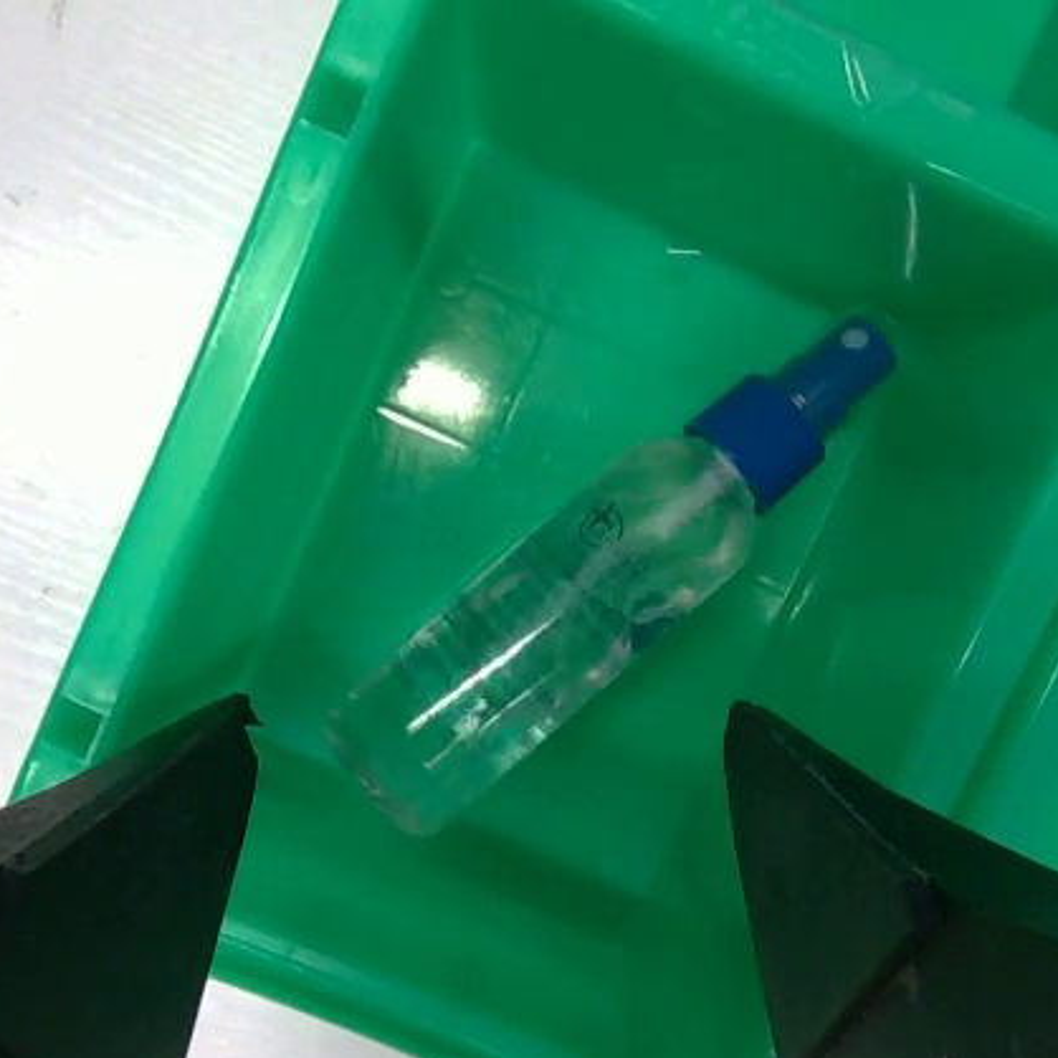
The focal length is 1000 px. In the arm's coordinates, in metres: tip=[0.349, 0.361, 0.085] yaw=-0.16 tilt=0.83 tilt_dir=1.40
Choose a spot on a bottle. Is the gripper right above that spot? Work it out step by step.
Bottle: pixel (542, 631)
Going straight down, the gripper lands at: (490, 701)
Gap right in the picture ≈ 0.010 m
Gap up in the picture ≈ 0.013 m
Picture right, in the arm's axes = (cos(yaw), sin(yaw)) = (cos(-0.16), sin(-0.16)) = (0.987, -0.159)
Picture up, in the arm's axes = (-sin(yaw), cos(yaw)) = (0.159, 0.987)
Move = gap right × picture right + gap up × picture up = 0.010 × (0.987, -0.159) + 0.013 × (0.159, 0.987) = (0.012, 0.011) m
New position = tip + move = (0.349, 0.361) + (0.012, 0.011) = (0.361, 0.372) m
Distance to move = √(0.012² + 0.011²) = 0.016 m
Lined up (within 0.02 m)? 0.016 < 0.02, so yes
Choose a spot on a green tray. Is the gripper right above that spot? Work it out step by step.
Green tray: pixel (547, 216)
Going straight down, the gripper lands at: (490, 701)
Gap right in the picture ≈ 0.011 m
Gap up in the picture ≈ 0.094 m
Picture right, in the arm's axes = (cos(yaw), sin(yaw)) = (cos(-0.16), sin(-0.16)) = (0.987, -0.159)
Picture up, in the arm's axes = (-sin(yaw), cos(yaw)) = (0.159, 0.987)
Move = gap right × picture right + gap up × picture up = 0.011 × (0.987, -0.159) + 0.094 × (0.159, 0.987) = (0.026, 0.091) m
New position = tip + move = (0.349, 0.361) + (0.026, 0.091) = (0.375, 0.452) m
Distance to move = √(0.026² + 0.091²) = 0.095 m
Lined up (within 0.02 m)? 0.095 ≥ 0.02, so no
